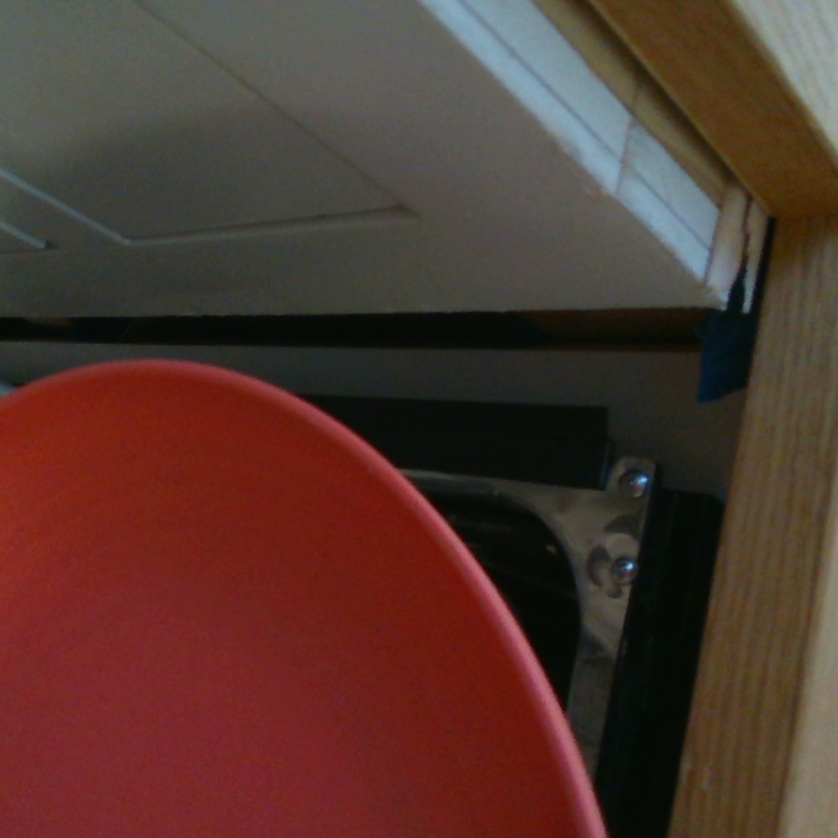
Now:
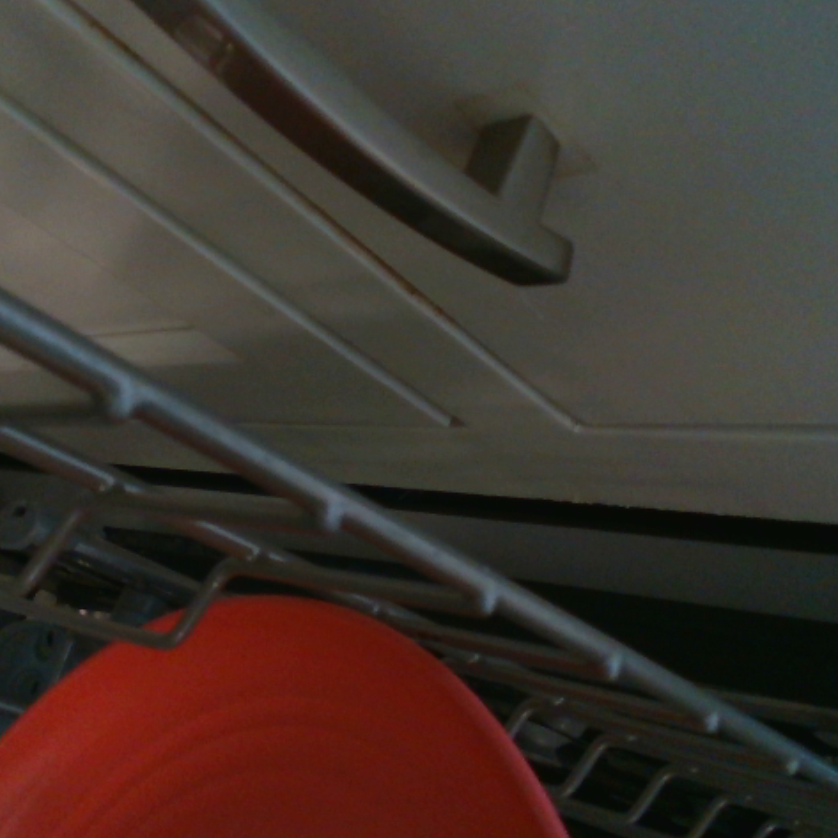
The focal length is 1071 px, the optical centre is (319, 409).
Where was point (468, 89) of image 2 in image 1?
out of view
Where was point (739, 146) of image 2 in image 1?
out of view
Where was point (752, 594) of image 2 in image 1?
[313, 379]
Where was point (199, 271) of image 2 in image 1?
out of view
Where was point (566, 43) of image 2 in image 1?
out of view
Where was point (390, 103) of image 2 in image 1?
out of view
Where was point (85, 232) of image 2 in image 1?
out of view
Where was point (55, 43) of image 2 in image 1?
out of view
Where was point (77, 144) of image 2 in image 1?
out of view
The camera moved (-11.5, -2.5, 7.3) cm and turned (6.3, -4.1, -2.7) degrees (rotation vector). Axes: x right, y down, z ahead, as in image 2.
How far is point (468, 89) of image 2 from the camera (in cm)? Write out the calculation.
Same point in image 1: out of view, so can't triangulate
Depth ≈ 18.4 cm
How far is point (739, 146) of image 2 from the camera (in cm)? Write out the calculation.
Same point in image 1: out of view, so can't triangulate
Depth ≈ 17.7 cm
